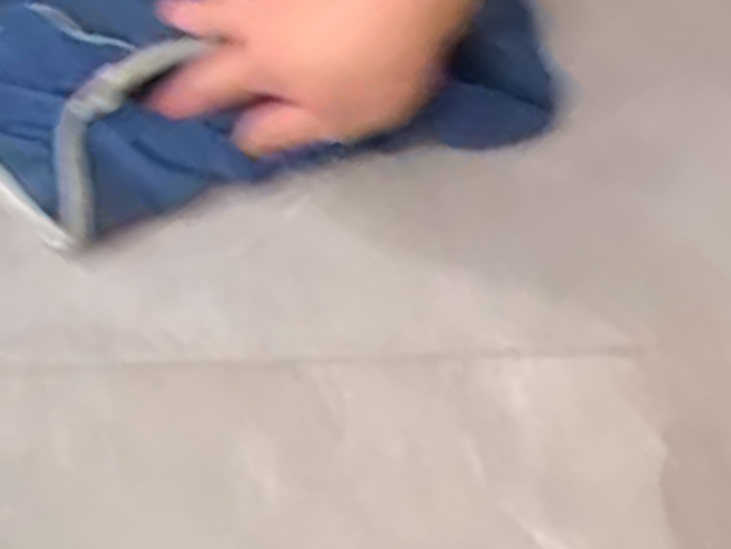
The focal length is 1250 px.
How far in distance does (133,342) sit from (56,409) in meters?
0.042

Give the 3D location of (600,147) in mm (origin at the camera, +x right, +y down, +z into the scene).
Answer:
(110, -60, 574)

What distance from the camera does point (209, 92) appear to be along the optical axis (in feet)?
1.844

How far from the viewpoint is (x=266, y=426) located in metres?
0.535

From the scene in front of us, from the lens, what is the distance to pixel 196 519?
515mm

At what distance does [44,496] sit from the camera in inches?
21.02

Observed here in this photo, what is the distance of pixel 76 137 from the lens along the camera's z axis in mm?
558

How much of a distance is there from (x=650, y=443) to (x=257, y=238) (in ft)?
0.652

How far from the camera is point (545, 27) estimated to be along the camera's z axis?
59.3 centimetres

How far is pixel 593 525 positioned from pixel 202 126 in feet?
0.800

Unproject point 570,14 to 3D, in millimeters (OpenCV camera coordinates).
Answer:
(100, -127, 597)

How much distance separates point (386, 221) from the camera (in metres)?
0.566

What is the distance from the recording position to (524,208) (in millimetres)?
561

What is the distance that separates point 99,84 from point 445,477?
0.749ft

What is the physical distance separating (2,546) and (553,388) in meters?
0.232

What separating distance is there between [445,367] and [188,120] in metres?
0.159

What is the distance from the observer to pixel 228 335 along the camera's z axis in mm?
556

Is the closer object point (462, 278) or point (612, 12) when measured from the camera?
point (462, 278)

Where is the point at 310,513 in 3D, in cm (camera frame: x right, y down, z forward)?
(-2.1, 9.5, 50.7)
